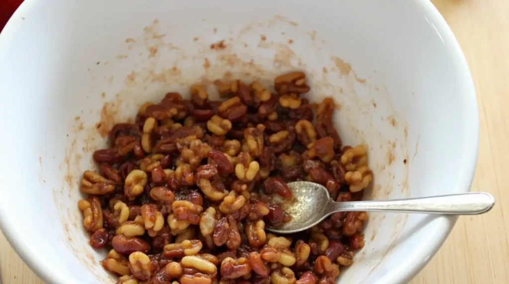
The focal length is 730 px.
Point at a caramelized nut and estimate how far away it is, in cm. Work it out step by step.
Pixel: (96, 183)
Edges: (81, 180), (114, 188)
Size in the image = √((114 - 81)² + (188 - 180)²) = 34 px
Real size ≈ 2.6 cm
Distance from the camera = focal length × real size / size in the image = 730 × 2.6 / 34 = 55.8 cm
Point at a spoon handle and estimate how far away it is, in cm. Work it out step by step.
Pixel: (424, 204)
Edges: (329, 207), (494, 202)
Size in the image = √((494 - 329)² + (207 - 202)²) = 165 px
Real size ≈ 10.1 cm
Distance from the camera = focal length × real size / size in the image = 730 × 10.1 / 165 = 44.7 cm
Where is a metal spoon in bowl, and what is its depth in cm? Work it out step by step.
Pixel: (322, 205)
Edges: (268, 226), (493, 201)
Size in the image = √((493 - 268)² + (226 - 201)²) = 226 px
Real size ≈ 16.7 cm
Distance from the camera = focal length × real size / size in the image = 730 × 16.7 / 226 = 53.9 cm
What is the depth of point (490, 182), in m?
0.58
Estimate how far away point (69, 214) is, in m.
0.53
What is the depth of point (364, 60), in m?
0.56
